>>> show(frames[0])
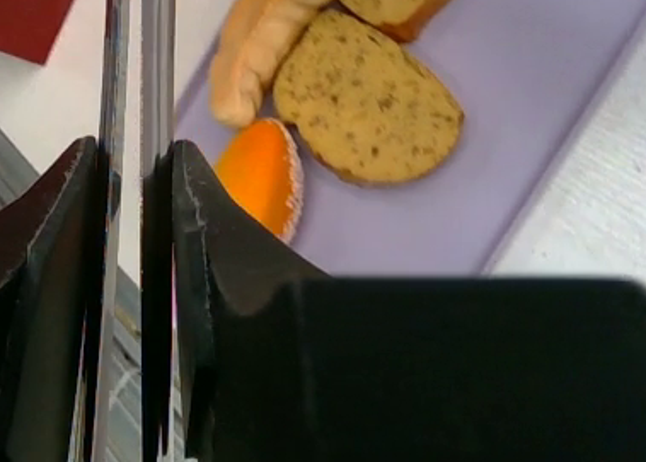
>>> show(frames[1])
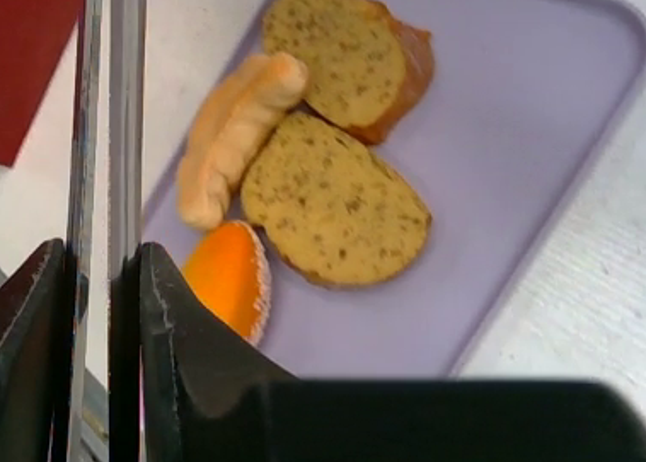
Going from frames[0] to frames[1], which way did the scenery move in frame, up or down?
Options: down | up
down
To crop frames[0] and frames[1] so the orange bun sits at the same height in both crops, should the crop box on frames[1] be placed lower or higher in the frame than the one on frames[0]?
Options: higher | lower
lower
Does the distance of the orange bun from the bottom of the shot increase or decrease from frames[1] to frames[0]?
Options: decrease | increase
increase
